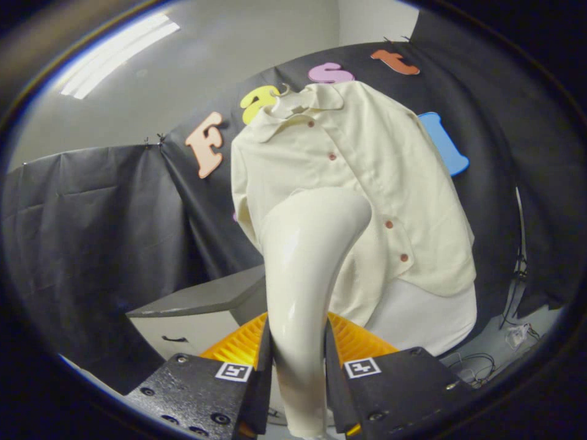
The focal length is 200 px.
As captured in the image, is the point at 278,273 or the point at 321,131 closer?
the point at 278,273

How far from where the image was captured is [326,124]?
36.6 centimetres

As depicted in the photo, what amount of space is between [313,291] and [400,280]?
0.280 m

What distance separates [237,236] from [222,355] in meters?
0.772

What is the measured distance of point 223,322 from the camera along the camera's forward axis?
259 mm

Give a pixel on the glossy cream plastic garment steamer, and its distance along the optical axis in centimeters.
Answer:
(304,269), 11.3 centimeters

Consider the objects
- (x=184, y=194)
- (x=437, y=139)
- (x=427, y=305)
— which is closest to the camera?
(x=427, y=305)

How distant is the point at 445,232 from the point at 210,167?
35.30 inches

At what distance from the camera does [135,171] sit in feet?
2.541

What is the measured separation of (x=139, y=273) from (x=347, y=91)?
0.998m

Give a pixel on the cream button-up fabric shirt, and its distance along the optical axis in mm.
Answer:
(350, 183), 341 mm

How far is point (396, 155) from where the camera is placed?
1.089 feet

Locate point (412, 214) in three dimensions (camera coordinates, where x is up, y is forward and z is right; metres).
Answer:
(0.013, 0.313, 0.211)

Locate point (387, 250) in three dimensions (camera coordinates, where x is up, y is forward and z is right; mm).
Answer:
(-60, 314, 162)

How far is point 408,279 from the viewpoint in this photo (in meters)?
0.303

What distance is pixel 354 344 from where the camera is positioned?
8.3 cm

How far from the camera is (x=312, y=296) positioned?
0.107 meters

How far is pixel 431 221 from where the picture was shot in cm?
29.9

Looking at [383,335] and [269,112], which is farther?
[269,112]
